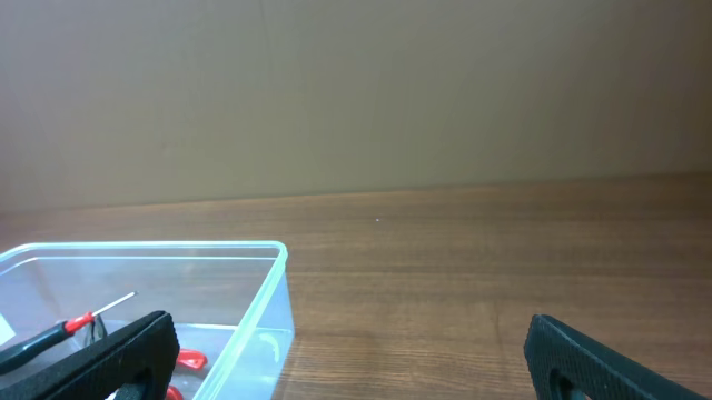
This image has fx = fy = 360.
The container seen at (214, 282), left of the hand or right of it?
Left
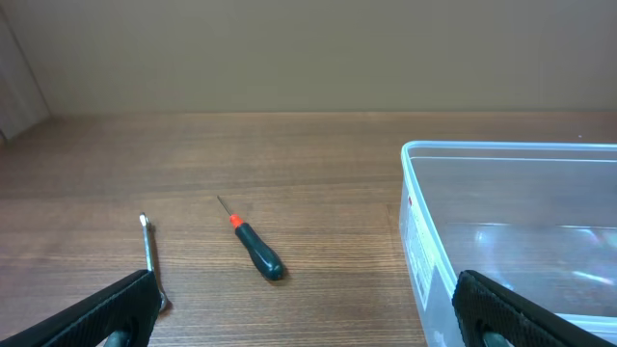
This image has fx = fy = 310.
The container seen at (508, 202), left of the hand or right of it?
Right
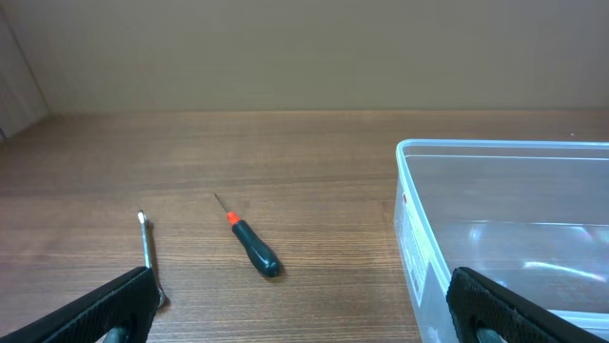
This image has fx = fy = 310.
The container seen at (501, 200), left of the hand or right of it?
Right
